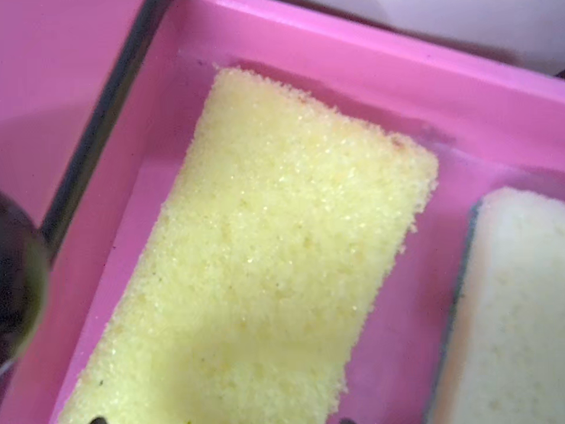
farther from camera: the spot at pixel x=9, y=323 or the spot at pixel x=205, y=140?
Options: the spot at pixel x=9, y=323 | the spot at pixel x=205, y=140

the spot at pixel x=205, y=140

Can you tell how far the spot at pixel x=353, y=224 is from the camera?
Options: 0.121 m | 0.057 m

0.121 m

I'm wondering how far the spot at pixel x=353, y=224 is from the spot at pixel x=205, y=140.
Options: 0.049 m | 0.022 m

0.049 m

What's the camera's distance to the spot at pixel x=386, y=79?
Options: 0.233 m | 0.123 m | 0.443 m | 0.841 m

0.123 m

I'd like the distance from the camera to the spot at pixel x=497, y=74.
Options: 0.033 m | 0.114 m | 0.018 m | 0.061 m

0.114 m

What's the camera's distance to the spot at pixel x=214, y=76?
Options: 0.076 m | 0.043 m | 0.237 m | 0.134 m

0.134 m

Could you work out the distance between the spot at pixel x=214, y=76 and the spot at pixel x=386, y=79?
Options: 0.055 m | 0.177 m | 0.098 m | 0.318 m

0.055 m

